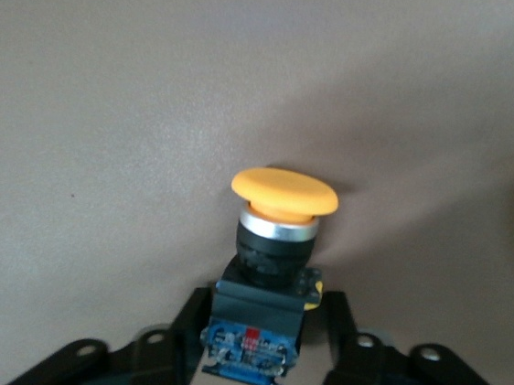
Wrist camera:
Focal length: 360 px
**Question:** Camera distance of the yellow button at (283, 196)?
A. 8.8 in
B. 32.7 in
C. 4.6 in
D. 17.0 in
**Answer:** C.

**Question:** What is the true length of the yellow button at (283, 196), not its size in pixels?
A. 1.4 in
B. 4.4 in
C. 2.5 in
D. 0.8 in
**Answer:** A.

